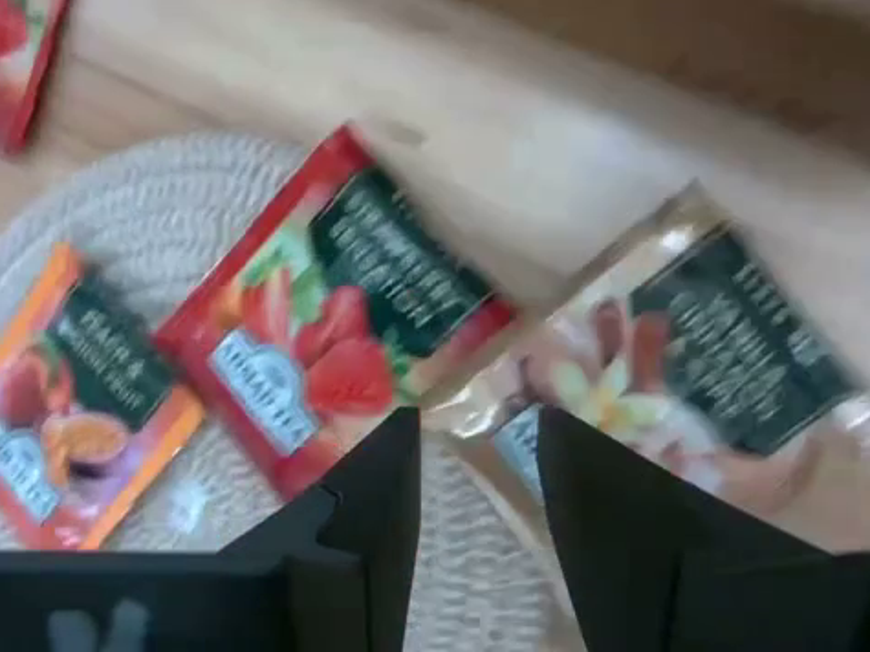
Suppose the frame gets spun around a half turn. Would the red strawberry sachet at (330, 332) then be to the left or right of the orange sachet at (65, 423)?
left
Numbering the items starting from the image's right edge, which gets number 1, the red strawberry sachet at (330, 332) or the orange sachet at (65, 423)?
the red strawberry sachet
